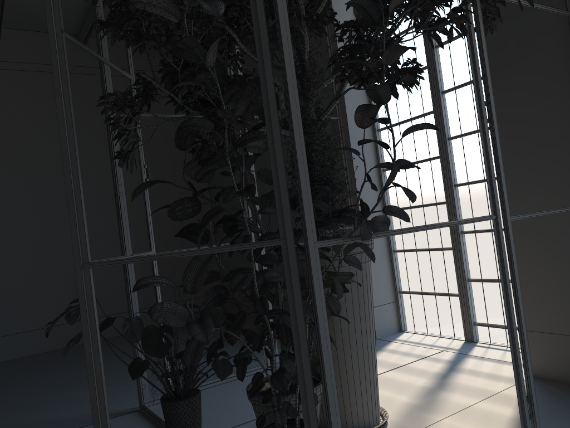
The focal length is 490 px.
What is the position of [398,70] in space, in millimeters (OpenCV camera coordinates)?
(571, -722, 2487)

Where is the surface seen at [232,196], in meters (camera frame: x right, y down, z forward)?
(-0.22, -0.08, 2.12)

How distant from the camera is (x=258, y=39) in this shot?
5.79ft

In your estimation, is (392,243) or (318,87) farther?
(392,243)

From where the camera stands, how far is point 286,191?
5.69ft

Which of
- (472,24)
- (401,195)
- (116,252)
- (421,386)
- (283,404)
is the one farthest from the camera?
(116,252)

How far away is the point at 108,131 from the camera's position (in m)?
3.75

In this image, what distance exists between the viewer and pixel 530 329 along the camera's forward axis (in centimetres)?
332

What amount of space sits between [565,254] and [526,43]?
1.36 meters

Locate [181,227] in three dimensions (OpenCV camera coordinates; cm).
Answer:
(-160, 20, 763)

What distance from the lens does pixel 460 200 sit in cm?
438

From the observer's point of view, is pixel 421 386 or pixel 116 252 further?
pixel 116 252

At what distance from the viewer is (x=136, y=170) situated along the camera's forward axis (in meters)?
7.34

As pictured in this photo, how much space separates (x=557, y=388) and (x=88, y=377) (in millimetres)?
2777

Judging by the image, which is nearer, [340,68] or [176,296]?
[340,68]

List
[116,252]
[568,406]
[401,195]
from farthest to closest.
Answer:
1. [116,252]
2. [401,195]
3. [568,406]

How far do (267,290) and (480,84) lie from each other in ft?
4.69

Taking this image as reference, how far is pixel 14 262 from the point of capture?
6381mm

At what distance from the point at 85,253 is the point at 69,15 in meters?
5.75

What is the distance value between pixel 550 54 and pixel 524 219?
41.3 inches

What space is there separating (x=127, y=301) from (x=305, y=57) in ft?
7.25

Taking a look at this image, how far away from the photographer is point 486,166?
234cm

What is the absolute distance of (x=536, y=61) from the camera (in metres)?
3.12
